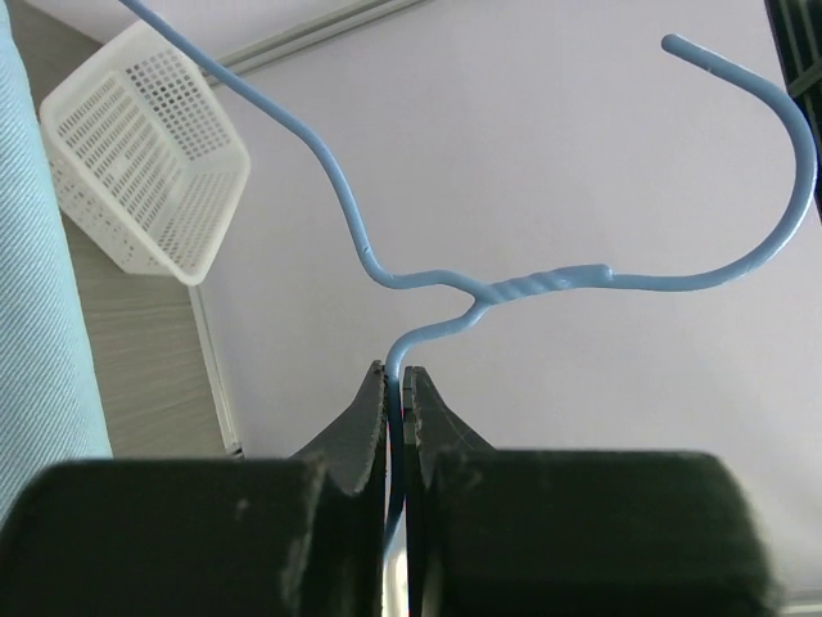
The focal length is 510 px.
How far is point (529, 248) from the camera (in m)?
0.786
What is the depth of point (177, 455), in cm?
71.1
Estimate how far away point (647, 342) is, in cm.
75.2
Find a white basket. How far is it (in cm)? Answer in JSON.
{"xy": [149, 160], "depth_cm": 79.3}
